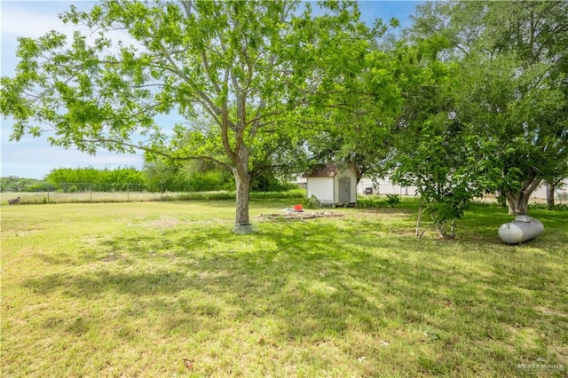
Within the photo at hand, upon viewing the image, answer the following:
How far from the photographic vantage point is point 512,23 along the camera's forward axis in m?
10.6

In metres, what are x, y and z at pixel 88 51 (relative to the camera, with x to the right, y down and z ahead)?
(-4.23, -2.98, 6.31)

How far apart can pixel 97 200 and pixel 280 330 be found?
21.4 meters

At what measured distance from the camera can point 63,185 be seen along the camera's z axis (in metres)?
20.6

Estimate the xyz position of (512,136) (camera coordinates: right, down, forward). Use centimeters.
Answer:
(654, -151, 835)

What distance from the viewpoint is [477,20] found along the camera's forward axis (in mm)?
11195

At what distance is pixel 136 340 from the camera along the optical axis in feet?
8.73

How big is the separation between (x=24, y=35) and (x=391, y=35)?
12251 mm

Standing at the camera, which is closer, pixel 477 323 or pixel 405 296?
pixel 477 323

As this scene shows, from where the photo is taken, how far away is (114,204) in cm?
1903

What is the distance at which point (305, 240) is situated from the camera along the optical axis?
725 cm

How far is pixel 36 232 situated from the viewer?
26.6 ft

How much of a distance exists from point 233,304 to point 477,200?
21.3 m

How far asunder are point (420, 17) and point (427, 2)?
2.22 ft

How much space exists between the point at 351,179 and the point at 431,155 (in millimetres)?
11030

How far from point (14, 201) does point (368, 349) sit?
2213cm

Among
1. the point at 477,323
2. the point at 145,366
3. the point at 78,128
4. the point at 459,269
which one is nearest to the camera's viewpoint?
the point at 145,366

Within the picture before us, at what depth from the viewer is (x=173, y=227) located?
9.50 metres

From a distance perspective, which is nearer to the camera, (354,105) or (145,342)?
(145,342)

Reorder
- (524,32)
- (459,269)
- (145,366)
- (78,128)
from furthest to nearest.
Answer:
(524,32) > (78,128) > (459,269) > (145,366)

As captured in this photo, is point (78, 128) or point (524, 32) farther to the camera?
point (524, 32)

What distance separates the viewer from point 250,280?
4.25 m

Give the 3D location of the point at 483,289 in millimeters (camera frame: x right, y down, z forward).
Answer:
(2686, 1358, 3936)
